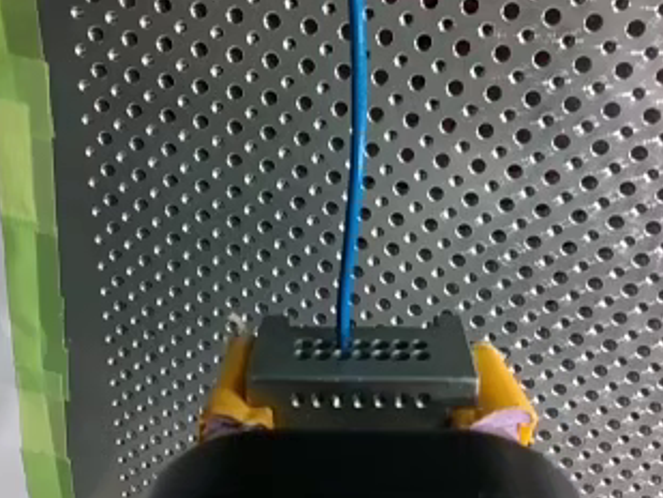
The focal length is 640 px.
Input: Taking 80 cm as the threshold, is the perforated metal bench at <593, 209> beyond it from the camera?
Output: No
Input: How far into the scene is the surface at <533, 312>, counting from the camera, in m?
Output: About 0.393 m
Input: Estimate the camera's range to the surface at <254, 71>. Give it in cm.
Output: About 36.0 cm
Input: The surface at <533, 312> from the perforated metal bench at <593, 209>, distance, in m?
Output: About 0.074 m
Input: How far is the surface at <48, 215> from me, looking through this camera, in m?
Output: About 0.431 m
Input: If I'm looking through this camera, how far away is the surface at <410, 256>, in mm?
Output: About 392 mm
